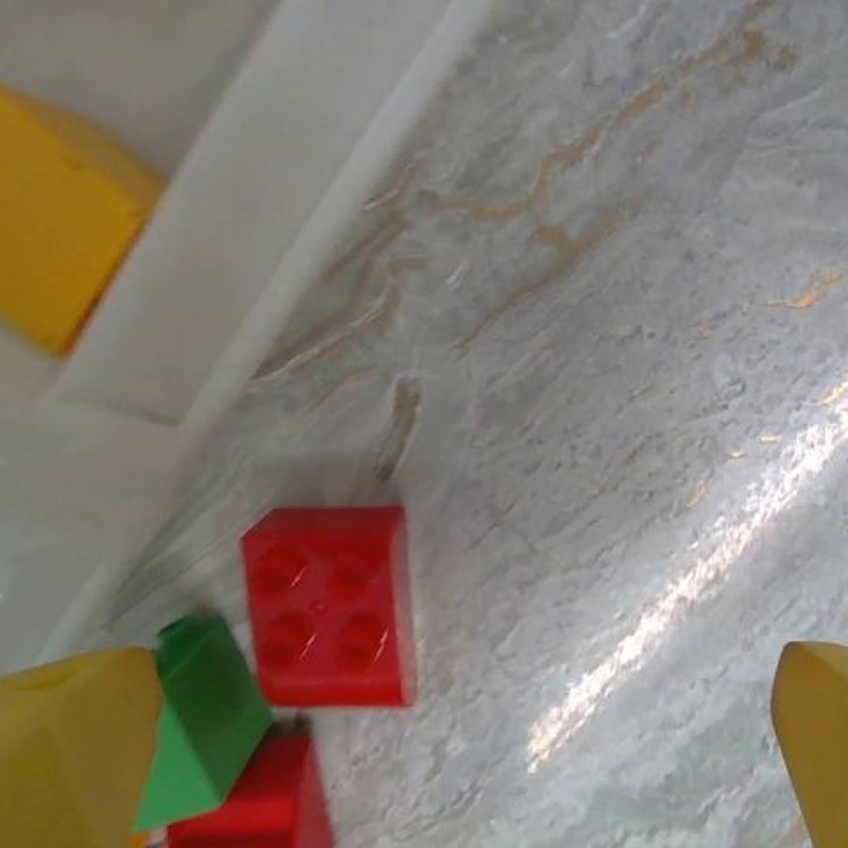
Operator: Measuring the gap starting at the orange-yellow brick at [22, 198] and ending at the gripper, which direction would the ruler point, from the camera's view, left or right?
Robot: right
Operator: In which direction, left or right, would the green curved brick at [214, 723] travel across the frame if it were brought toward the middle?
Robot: right
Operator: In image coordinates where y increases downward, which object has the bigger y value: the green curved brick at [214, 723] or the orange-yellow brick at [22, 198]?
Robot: the green curved brick
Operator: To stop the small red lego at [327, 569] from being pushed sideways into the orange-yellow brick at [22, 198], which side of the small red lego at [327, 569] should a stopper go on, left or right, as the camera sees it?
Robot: left
